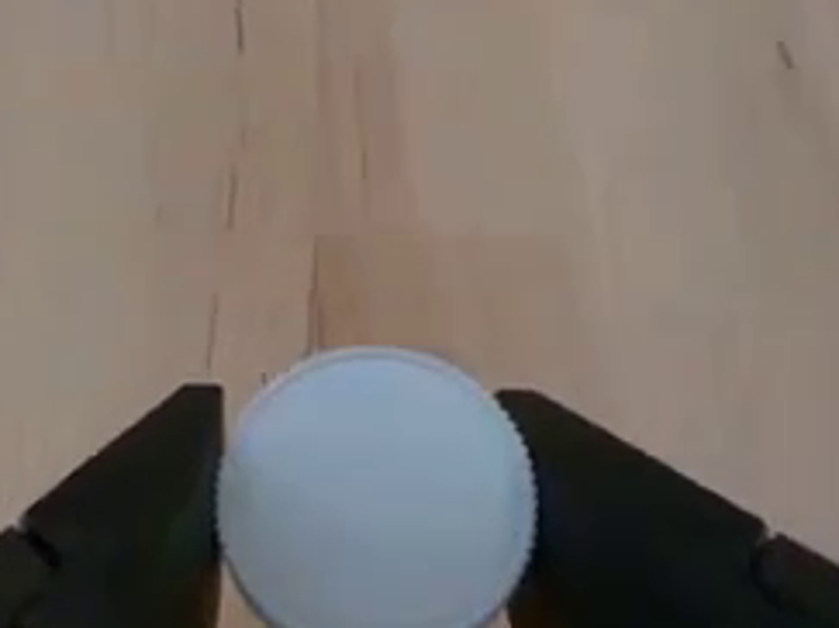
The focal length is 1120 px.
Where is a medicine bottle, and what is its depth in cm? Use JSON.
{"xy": [374, 505], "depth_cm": 9.4}
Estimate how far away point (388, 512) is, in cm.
9.3
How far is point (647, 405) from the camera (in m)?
0.168
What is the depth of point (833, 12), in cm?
20.4
